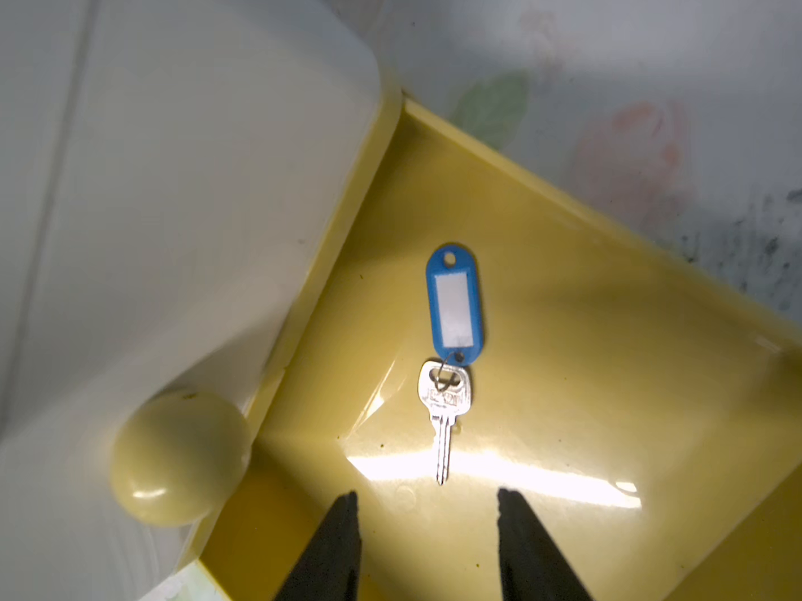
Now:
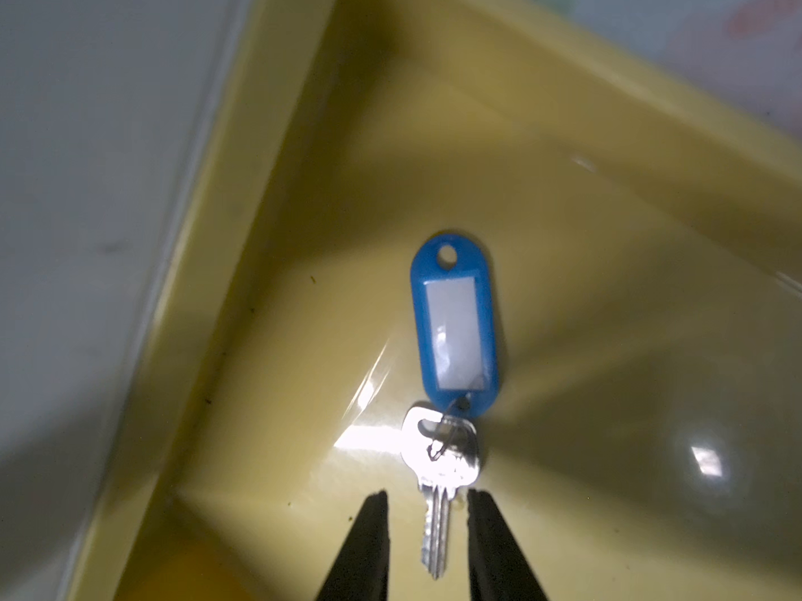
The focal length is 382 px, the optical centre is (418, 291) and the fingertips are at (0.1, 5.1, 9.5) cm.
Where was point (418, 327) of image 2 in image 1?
[430, 306]
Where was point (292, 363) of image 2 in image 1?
[345, 335]
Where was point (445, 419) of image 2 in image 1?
[447, 368]
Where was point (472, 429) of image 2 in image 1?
[465, 374]
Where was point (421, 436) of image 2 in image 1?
[431, 381]
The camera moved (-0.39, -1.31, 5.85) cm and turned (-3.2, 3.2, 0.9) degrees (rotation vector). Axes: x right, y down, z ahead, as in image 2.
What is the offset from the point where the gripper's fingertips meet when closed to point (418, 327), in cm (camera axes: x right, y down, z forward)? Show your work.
Match in image 1: (430, 306)
Lens distortion: small
Corrected for the turn = (430, 306) rotated by (3.2, -3.2, -0.9) degrees = (409, 285)
Shift in y = 285 − 327 = -42 px
Pixels from centre = 285 − 291 = -6 px
Depth = (focal length × move down − pixels from centre × move ahead) ÷ shift = (382 × (-1.31) − (-6) × 5.85) ÷ (-42) = (-500.42 − (-35.1)) ÷ (-42) = -465.32 ÷ (-42) = 11.1 cm
Right of the camera = (x − centre x) × depth ÷ focal length = (418 − 418) × 11.1 ÷ 382 = 0.0 cm
Down from the camera = (y − centre y) × depth ÷ focal length = (327 − 291) × 11.1 ÷ 382 = 1.0 cm
From the fingertips = (right, down, depth) − fingertips = (0.0, 1.0, 11.1) − (0.1, 5.1, 9.5) = (-0.1, -4.1, 1.6) cm
If I closed now, would that point be between the fingertips? no
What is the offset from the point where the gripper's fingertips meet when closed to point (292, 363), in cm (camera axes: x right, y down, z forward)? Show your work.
Match in image 1: (345, 335)
Lens distortion: small
Corrected for the turn = (345, 335) rotated by (3.2, -3.2, -0.9) degrees = (324, 315)
Shift in y = 315 − 363 = -48 px
Pixels from centre = 315 − 291 = 24 px
Depth = (focal length × move down − pixels from centre × move ahead) ÷ shift = (382 × (-1.31) − 24 × 5.85) ÷ (-48) = (-500.42 − 140.4) ÷ (-48) = -640.82 ÷ (-48) = 13.4 cm
Right of the camera = (x − centre x) × depth ÷ focal length = (292 − 418) × 13.4 ÷ 382 = -4.4 cm
Down from the camera = (y − centre y) × depth ÷ focal length = (363 − 291) × 13.4 ÷ 382 = 2.5 cm
From the fingertips = (right, down, depth) − fingertips = (-4.4, 2.5, 13.4) − (0.1, 5.1, 9.5) = (-4.5, -2.6, 3.9) cm
If I closed now, would that point be between the fingertips? no
